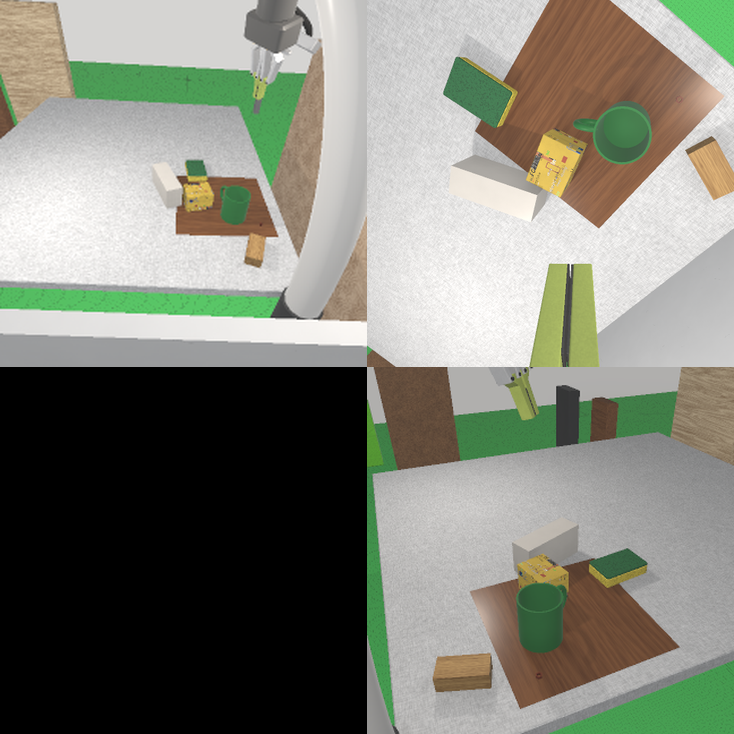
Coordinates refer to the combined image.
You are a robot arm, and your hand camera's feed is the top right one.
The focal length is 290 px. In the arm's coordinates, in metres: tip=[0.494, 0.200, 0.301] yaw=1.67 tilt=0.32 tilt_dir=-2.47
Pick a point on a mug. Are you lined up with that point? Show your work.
Mug: at (620, 132)
Where the gripper would land: (625, 128)
Offset right in the picture: about -0.008 m
Offset up in the picture: about -0.006 m
Picture right, in the arm's axes = (cos(yaw), sin(yaw)) = (cos(1.67), sin(1.67)) = (-0.099, 0.995)
Picture up, in the arm's axes = (-sin(yaw), cos(yaw)) = (-0.995, -0.099)
Move = offset right * picture right + offset up * picture up = -0.008 * (-0.099, 0.995) + (-0.006) * (-0.995, -0.099) = (0.007, -0.007) m
Target = tip + move = (0.494, 0.200) + (0.007, -0.007) = (0.501, 0.193) m
Distance to move = sqrt(0.007^2 + (-0.007)^2) = 0.010 m
Lined up (within 0.02 m)? 0.010 < 0.02, so yes
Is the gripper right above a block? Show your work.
Block: at (713, 168)
Where the gripper would land: (625, 128)
Offset right in the picture: about 0.133 m
Offset up in the picture: about -0.052 m
Picture right, in the arm's axes = (cos(yaw), sin(yaw)) = (cos(1.67), sin(1.67)) = (-0.099, 0.995)
Picture up, in the arm's axes = (-sin(yaw), cos(yaw)) = (-0.995, -0.099)
Move = offset right * picture right + offset up * picture up = 0.133 * (-0.099, 0.995) + (-0.052) * (-0.995, -0.099) = (0.039, 0.137) m
Target = tip + move = (0.494, 0.200) + (0.039, 0.137) = (0.533, 0.337) m
Distance to move = sqrt(0.039^2 + 0.137^2) = 0.142 m
Lined up (within 0.02 m)? 0.142 >= 0.02, so no
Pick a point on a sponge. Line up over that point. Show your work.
Sponge: at (479, 92)
Where the gripper would land: (625, 128)
Offset right in the picture: about -0.235 m
Offset up in the picture: about 0.059 m
Picture right, in the arm's axes = (cos(yaw), sin(yaw)) = (cos(1.67), sin(1.67)) = (-0.099, 0.995)
Picture up, in the arm's axes = (-sin(yaw), cos(yaw)) = (-0.995, -0.099)
Move = offset right * picture right + offset up * picture up = -0.235 * (-0.099, 0.995) + 0.059 * (-0.995, -0.099) = (-0.035, -0.240) m
Target = tip + move = (0.494, 0.200) + (-0.035, -0.240) = (0.459, -0.040) m
Distance to move = sqrt((-0.035)^2 + (-0.240)^2) = 0.243 m
Lined up before the move (within 0.02 m)? 0.243 >= 0.02, so no
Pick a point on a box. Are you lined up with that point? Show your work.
Box: at (556, 161)
Where the gripper would land: (625, 128)
Offset right in the picture: about -0.101 m
Offset up in the picture: about -0.043 m
Picture right, in the arm's axes = (cos(yaw), sin(yaw)) = (cos(1.67), sin(1.67)) = (-0.099, 0.995)
Picture up, in the arm's axes = (-sin(yaw), cos(yaw)) = (-0.995, -0.099)
Move = offset right * picture right + offset up * picture up = -0.101 * (-0.099, 0.995) + (-0.043) * (-0.995, -0.099) = (0.053, -0.096) m
Target = tip + move = (0.494, 0.200) + (0.053, -0.096) = (0.547, 0.104) m
Distance to move = sqrt(0.053^2 + (-0.096)^2) = 0.110 m
Lined up (within 0.02 m)? 0.110 >= 0.02, so no
